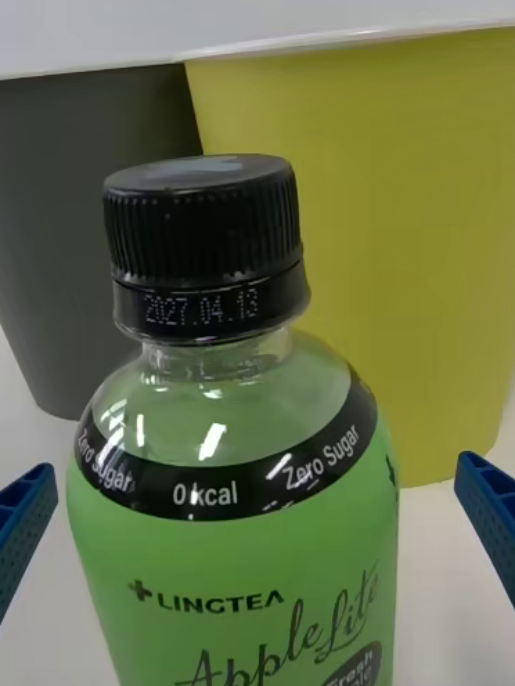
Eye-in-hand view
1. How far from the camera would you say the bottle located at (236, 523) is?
10.4 cm
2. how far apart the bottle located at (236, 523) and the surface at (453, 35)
17.7 cm
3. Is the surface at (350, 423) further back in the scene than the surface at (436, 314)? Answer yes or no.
No
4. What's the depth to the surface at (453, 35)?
18.3 cm
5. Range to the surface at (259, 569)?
10.4 cm
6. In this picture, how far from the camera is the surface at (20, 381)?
45.6 cm
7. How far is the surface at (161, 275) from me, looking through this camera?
10.2 cm
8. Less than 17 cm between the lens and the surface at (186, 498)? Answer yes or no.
Yes
